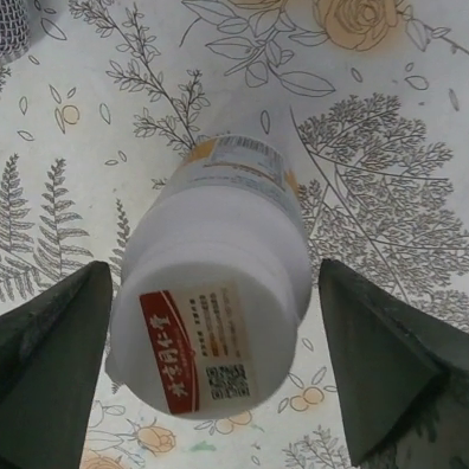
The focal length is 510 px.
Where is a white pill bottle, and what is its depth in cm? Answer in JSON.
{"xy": [217, 281], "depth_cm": 10.3}
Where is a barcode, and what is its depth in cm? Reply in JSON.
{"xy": [227, 376], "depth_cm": 10.9}
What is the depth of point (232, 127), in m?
0.199
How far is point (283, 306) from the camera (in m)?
0.106
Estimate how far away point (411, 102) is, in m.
0.190
